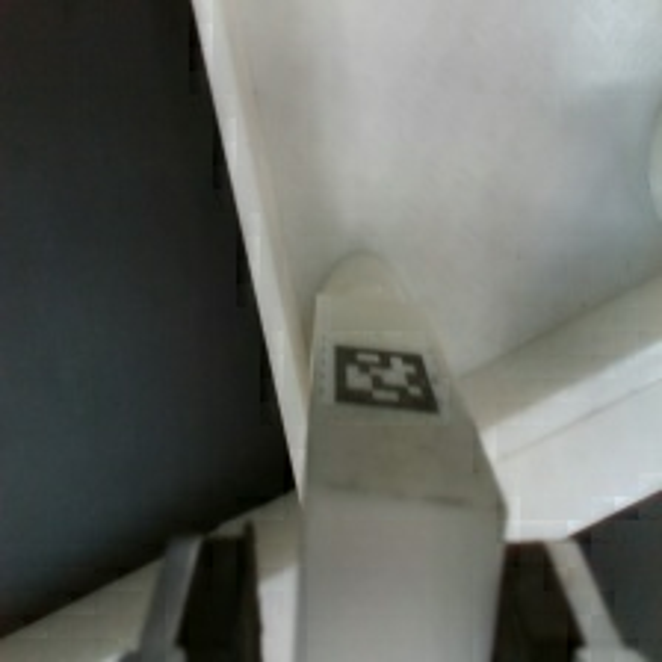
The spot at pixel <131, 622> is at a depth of 16.5 cm.
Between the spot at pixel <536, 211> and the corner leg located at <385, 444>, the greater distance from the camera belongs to the spot at pixel <536, 211>.
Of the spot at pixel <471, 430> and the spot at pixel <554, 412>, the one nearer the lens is the spot at pixel <471, 430>.
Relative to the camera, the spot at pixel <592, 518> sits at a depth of 14.4 cm.
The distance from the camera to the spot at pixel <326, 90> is 14.7 cm.
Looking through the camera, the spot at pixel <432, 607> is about 7.2 cm away.
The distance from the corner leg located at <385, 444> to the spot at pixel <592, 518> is 9.7 cm.
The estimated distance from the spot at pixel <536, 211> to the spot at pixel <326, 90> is 7.2 cm.
